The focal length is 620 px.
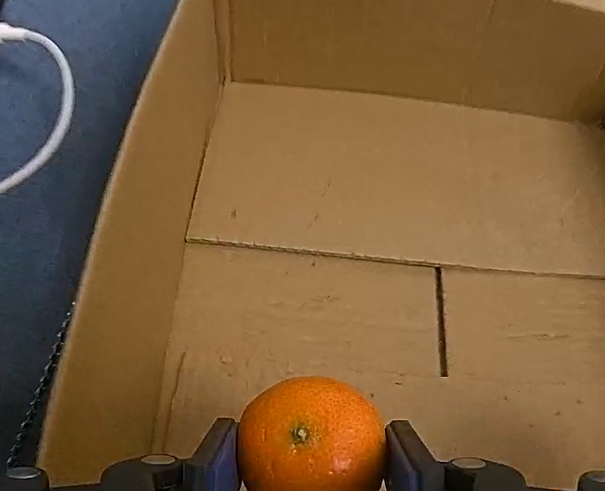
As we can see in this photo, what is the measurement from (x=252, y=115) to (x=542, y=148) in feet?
0.613

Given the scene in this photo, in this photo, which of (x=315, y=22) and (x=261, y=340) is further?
(x=315, y=22)

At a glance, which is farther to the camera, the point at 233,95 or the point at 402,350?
the point at 233,95

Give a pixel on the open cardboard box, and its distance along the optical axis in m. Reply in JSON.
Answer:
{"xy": [417, 195], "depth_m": 0.354}

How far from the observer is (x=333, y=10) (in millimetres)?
352

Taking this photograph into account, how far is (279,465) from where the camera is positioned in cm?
12.8

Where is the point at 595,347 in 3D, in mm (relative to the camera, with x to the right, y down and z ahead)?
(155, 52, 300)

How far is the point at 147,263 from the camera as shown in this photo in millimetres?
259

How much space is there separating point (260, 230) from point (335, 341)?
7.5 cm

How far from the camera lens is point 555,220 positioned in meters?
0.347

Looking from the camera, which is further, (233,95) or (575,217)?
(233,95)

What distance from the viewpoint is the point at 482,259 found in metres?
0.330

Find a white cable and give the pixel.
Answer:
(6, 186)

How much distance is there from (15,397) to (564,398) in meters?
0.255

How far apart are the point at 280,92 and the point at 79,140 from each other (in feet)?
0.546

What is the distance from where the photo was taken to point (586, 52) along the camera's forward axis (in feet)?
1.147

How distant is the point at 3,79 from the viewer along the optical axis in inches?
9.05

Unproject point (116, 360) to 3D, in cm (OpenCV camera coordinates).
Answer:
(-6.9, 4.2, 22.0)

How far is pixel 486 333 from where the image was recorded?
0.305 m
